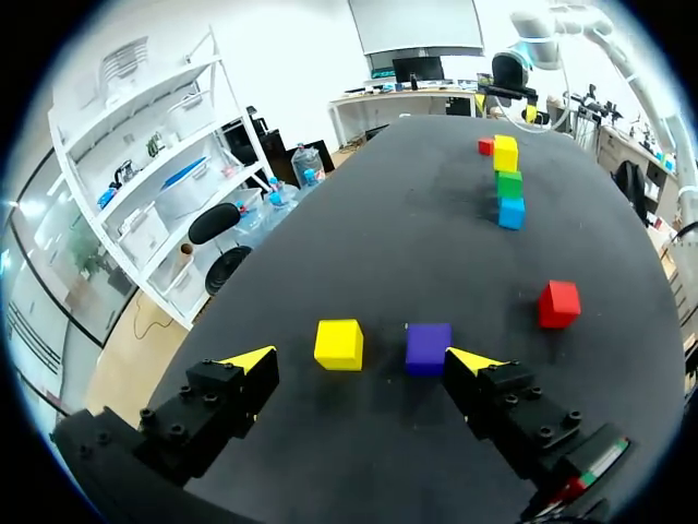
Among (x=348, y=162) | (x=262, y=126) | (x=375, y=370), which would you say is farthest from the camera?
(x=262, y=126)

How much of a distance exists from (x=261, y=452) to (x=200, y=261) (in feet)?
4.650

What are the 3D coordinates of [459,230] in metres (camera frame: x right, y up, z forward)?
(0.120, 0.043, 0.255)

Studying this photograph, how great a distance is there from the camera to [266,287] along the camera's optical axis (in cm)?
25.8

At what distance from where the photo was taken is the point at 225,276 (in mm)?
959

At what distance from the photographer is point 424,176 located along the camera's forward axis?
0.363 m

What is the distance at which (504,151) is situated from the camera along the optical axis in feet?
0.676

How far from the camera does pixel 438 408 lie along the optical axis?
13.5 centimetres

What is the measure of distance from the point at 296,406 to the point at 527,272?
25.2cm

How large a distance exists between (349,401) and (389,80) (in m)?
3.601

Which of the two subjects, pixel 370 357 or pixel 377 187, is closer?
pixel 370 357

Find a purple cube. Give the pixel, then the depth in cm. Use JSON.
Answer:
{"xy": [428, 347], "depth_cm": 14.3}

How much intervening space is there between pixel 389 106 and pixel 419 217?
3.367 m

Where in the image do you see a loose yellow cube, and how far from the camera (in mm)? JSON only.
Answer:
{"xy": [339, 344], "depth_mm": 160}

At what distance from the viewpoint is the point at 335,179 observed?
0.425 m

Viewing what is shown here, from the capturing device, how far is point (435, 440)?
0.119 m

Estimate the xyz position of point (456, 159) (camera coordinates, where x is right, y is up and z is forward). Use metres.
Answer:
(0.193, 0.213, 0.393)

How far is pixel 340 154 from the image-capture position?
270.5 cm

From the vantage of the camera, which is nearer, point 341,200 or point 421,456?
point 421,456
